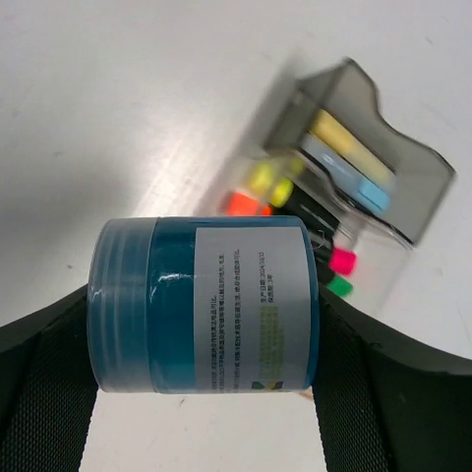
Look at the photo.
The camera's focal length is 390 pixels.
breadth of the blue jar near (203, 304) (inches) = 3
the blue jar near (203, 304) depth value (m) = 0.11
